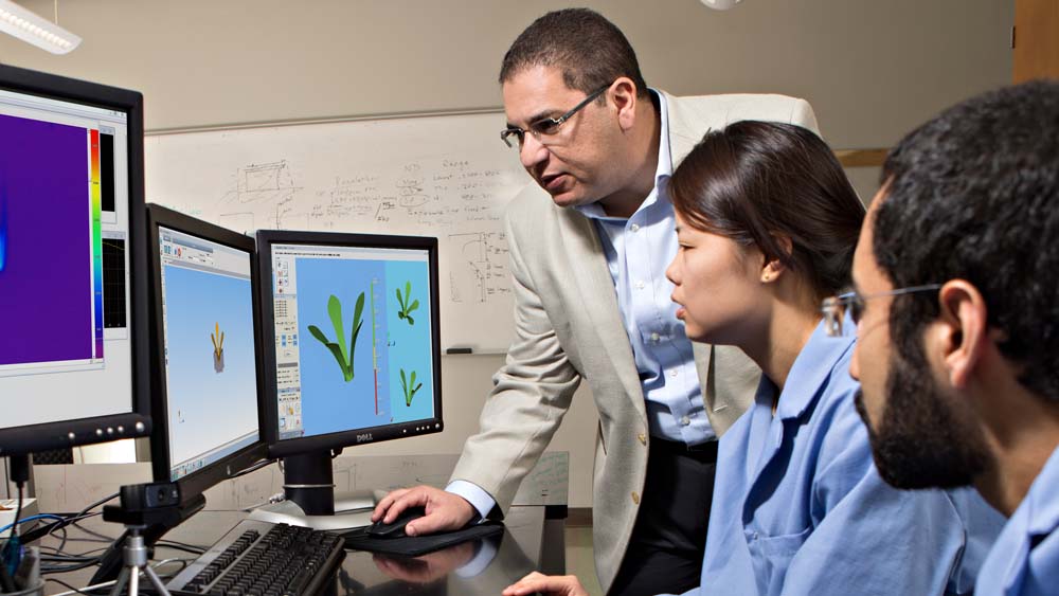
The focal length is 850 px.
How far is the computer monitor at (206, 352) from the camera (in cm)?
111.2
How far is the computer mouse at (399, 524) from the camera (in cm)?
126.1
